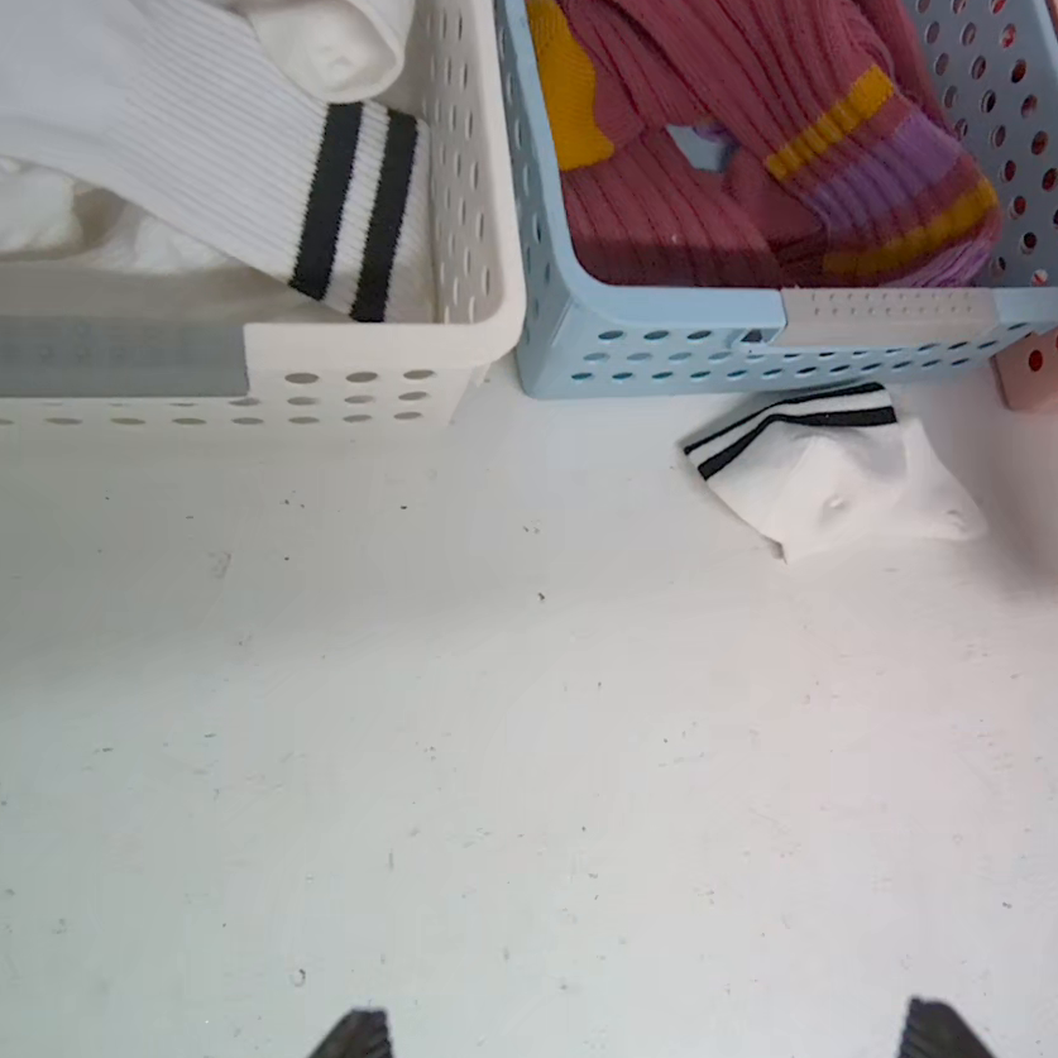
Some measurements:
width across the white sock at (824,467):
55 millimeters
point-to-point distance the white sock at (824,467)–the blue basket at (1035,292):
86 millimeters
